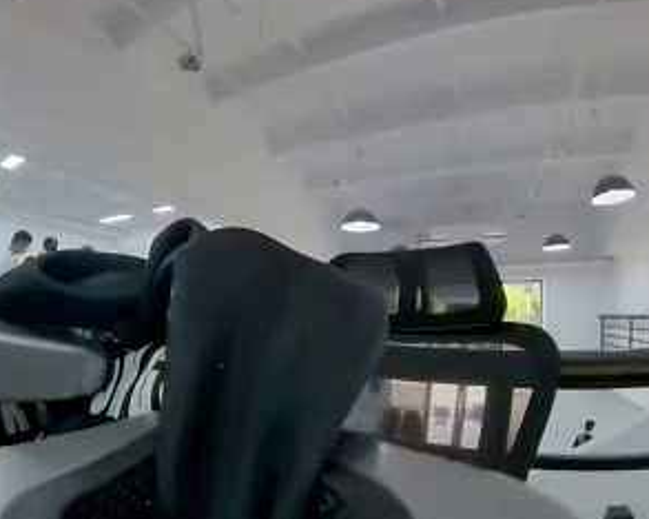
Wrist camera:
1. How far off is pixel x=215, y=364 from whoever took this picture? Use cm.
7.8
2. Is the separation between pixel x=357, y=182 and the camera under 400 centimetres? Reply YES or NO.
NO
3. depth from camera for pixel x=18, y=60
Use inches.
71.8
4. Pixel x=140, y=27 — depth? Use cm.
242.0
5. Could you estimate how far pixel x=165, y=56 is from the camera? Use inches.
111.1
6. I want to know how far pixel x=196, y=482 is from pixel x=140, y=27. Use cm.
363.1
